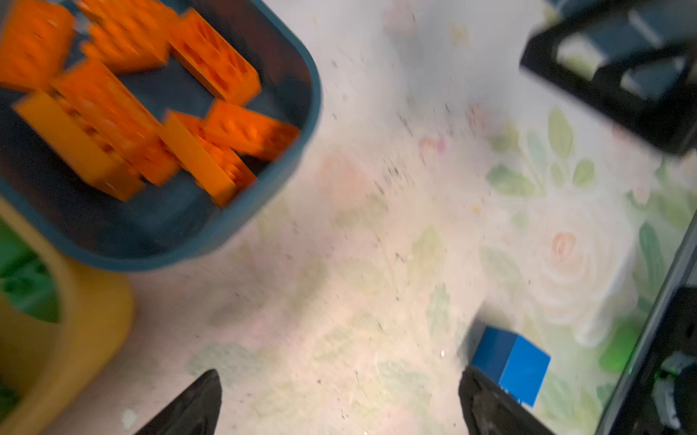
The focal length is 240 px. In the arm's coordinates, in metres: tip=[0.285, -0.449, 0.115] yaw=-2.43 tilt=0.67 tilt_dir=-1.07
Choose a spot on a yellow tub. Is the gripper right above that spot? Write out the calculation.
Yellow tub: at (83, 337)
Going straight down, the gripper lands at: (317, 329)
Offset right in the picture: about -0.118 m
Offset up in the picture: about 0.008 m, after correcting for the viewing angle (in raw pixels, the point is below the landing spot)
Picture right, in the arm's axes = (cos(yaw), sin(yaw)) = (cos(-2.43), sin(-2.43)) = (-0.757, -0.653)
Picture up, in the arm's axes = (-sin(yaw), cos(yaw)) = (0.653, -0.757)
Move = offset right * picture right + offset up * picture up = -0.118 * (-0.757, -0.653) + 0.008 * (0.653, -0.757) = (0.095, 0.071) m
Goal = tip + move = (0.285, -0.449) + (0.095, 0.071) = (0.380, -0.378) m
Length of the move = sqrt(0.095^2 + 0.071^2) = 0.119 m
Lined up (within 0.02 m)? 0.119 >= 0.02, so no
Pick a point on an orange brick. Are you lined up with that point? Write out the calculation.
Orange brick: at (204, 52)
Going straight down, the gripper lands at: (317, 329)
Offset right in the picture: about -0.086 m
Offset up in the picture: about 0.182 m
Picture right, in the arm's axes = (cos(yaw), sin(yaw)) = (cos(-2.43), sin(-2.43)) = (-0.757, -0.653)
Picture up, in the arm's axes = (-sin(yaw), cos(yaw)) = (0.653, -0.757)
Move = offset right * picture right + offset up * picture up = -0.086 * (-0.757, -0.653) + 0.182 * (0.653, -0.757) = (0.184, -0.082) m
Goal = tip + move = (0.285, -0.449) + (0.184, -0.082) = (0.469, -0.531) m
Length of the move = sqrt(0.184^2 + (-0.082)^2) = 0.201 m
Lined up (within 0.02 m)? 0.201 >= 0.02, so no
